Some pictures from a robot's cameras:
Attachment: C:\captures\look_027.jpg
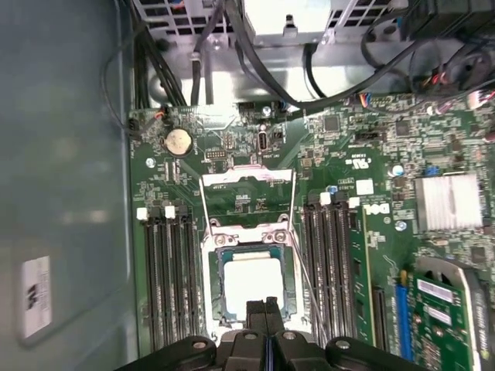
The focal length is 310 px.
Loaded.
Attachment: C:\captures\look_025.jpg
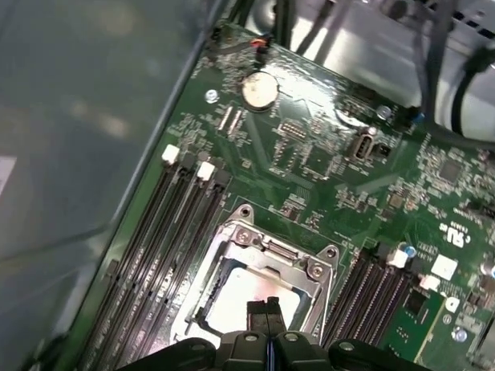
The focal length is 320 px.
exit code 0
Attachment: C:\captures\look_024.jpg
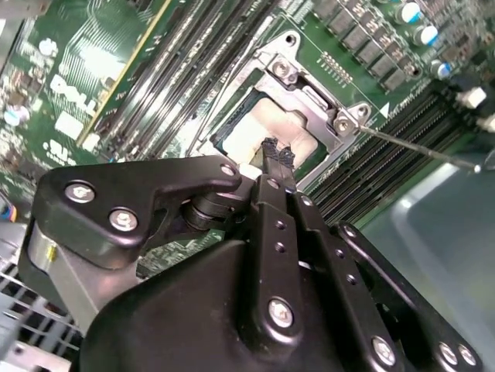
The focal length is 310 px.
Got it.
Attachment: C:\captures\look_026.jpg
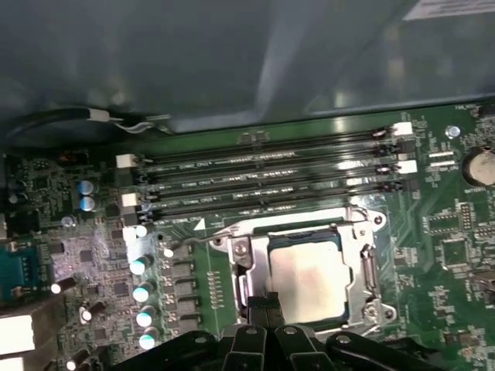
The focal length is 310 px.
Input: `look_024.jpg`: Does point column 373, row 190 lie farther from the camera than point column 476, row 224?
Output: yes
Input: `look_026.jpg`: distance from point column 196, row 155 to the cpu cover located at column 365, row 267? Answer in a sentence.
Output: The vector from point column 196, row 155 to the cpu cover located at column 365, row 267 has a length of 11.5cm.
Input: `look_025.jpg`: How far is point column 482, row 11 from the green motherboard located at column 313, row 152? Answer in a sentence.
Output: The Euclidean distance from point column 482, row 11 to the green motherboard located at column 313, row 152 measures 11.6cm.
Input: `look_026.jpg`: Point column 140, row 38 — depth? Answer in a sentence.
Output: Along the camera's viewing axis, point column 140, row 38 is 7.8cm out.
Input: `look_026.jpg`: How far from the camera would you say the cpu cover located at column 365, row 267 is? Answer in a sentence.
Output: The distance between the lens and the cpu cover located at column 365, row 267 is 17.4cm.
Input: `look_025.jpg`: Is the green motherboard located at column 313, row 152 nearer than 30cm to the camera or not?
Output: yes
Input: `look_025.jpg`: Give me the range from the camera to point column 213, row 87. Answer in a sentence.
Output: Looking through the camera, point column 213, row 87 is about 18.4cm away.
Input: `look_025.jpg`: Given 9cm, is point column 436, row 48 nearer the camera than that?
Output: no
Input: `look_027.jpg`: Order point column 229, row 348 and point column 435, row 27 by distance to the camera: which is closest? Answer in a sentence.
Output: In the comparison between point column 229, row 348 and point column 435, row 27, the closer to the camera is point column 229, row 348.
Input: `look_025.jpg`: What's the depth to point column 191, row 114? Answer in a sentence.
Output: The camera sees point column 191, row 114 at a depth of 18.4cm.
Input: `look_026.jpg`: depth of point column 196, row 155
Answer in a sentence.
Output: Looking through the camera, point column 196, row 155 is about 17.3cm away.
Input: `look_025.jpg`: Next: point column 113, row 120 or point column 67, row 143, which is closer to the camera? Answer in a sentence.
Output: Between point column 113, row 120 and point column 67, row 143, the one more in the foreground is point column 67, row 143.
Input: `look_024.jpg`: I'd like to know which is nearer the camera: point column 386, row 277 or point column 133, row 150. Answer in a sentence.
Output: The nearer to the camera, of point column 386, row 277 and point column 133, row 150, is point column 386, row 277.
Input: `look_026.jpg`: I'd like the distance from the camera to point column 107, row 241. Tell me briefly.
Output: From the lens, point column 107, row 241 is about 17.2cm away.
